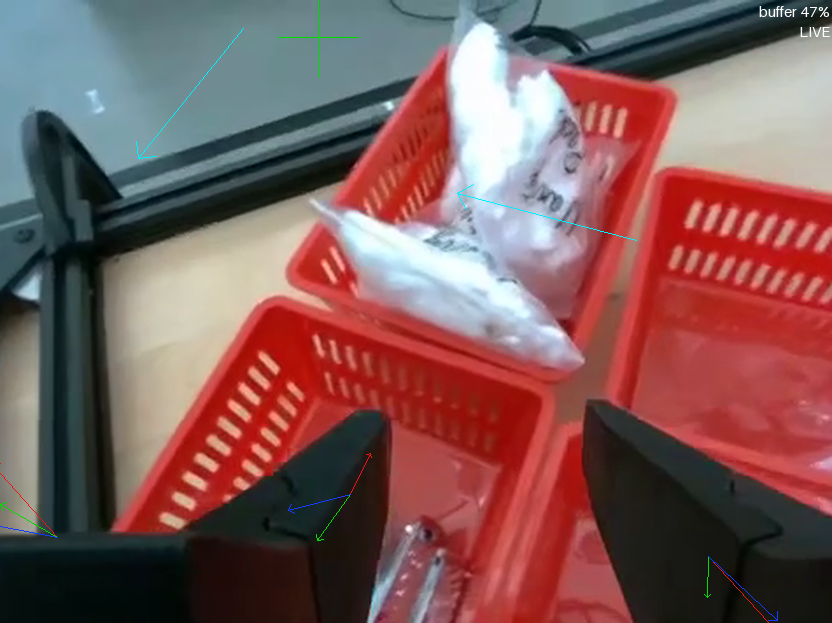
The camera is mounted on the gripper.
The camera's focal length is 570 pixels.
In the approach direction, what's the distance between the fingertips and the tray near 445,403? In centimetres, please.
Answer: 8.9 cm
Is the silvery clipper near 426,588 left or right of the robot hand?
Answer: left
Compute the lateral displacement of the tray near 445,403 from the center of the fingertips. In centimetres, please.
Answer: left 0.5 cm
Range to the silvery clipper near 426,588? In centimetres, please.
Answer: 19.8 cm
